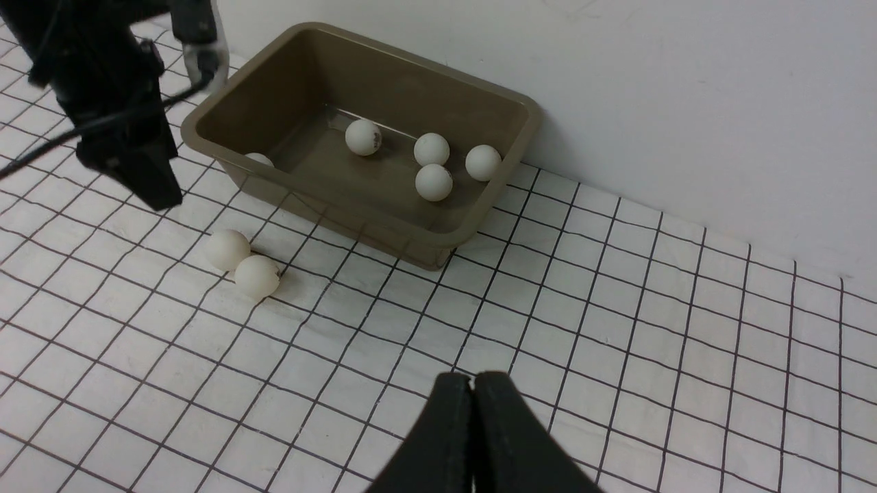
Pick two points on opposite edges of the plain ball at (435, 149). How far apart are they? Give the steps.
Actual span ≈ 4.0 cm
Endpoints: (414, 149), (449, 149)
Span in pixels = 449 − 414 = 35 px
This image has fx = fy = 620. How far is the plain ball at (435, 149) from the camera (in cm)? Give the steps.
Distance = focal length × actual span / span in pixels = 620 × 4.0 / 35 = 70.9 cm
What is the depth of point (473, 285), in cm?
62.3
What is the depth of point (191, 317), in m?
0.581
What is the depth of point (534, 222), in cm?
68.1
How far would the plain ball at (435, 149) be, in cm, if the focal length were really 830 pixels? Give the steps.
Distance = focal length × actual span / span in pixels = 830 × 4.0 / 35 = 94.9 cm
